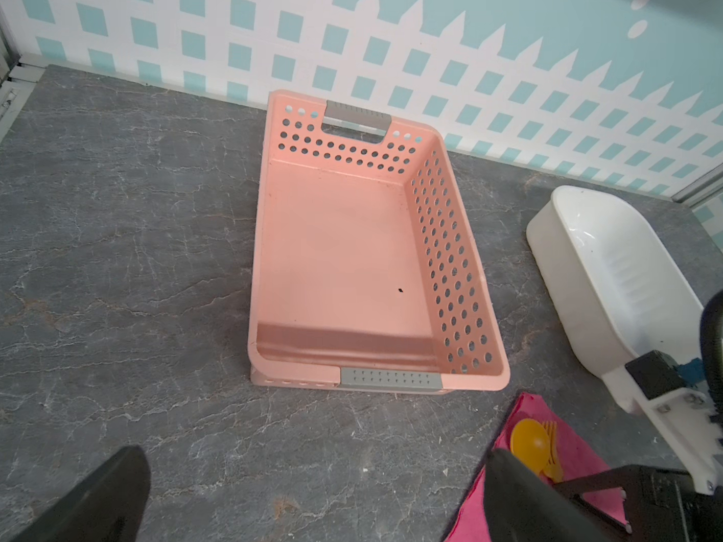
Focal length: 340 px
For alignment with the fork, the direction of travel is right.
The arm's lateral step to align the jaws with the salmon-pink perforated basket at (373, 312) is three inches right.
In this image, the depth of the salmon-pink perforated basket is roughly fourteen inches.
